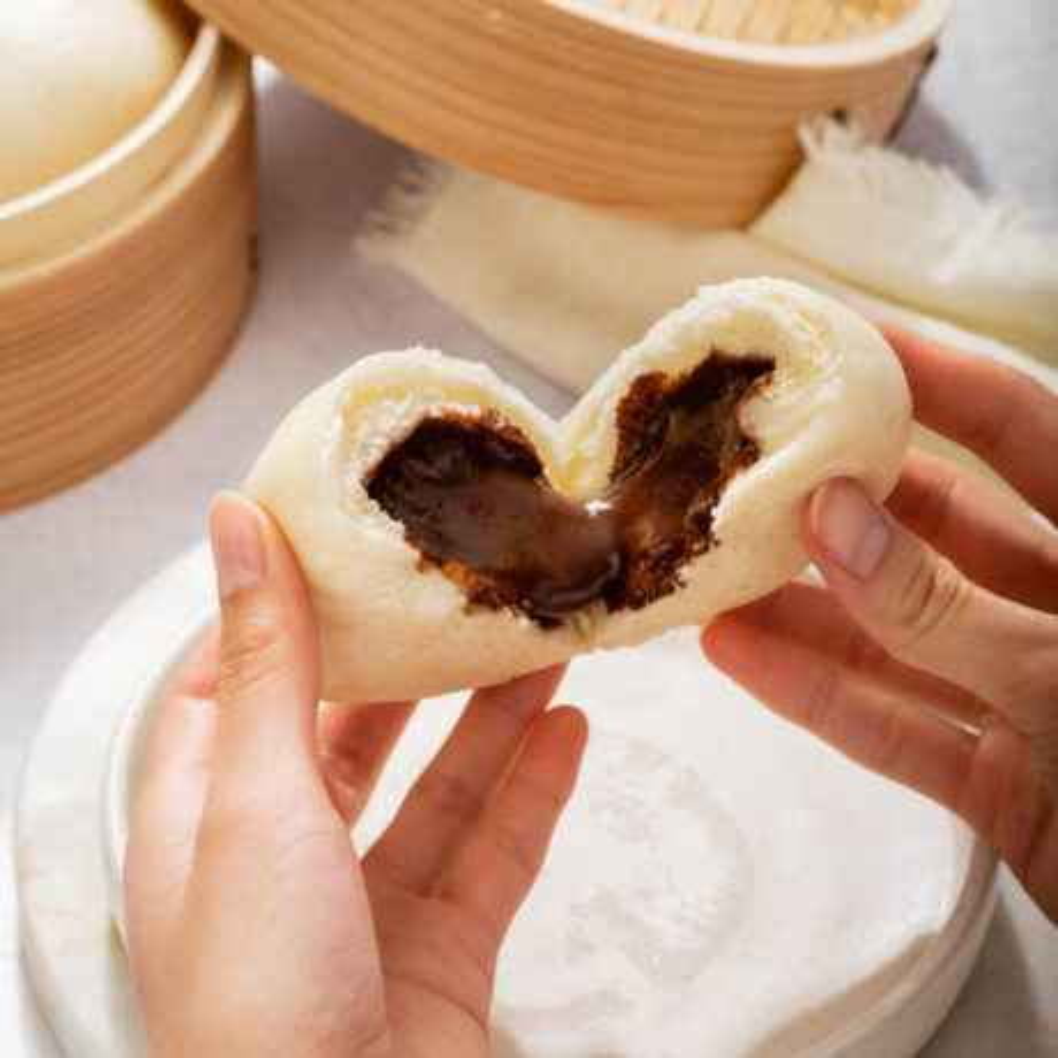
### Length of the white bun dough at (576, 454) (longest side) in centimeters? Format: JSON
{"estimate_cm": 12.2}

